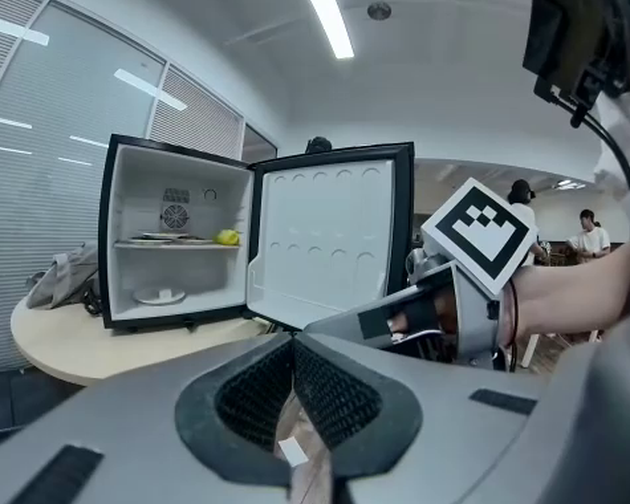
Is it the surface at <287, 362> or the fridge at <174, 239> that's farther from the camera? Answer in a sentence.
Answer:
Of the surface at <287, 362> and the fridge at <174, 239>, the one with the larger depth is the fridge at <174, 239>.
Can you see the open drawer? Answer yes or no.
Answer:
No.
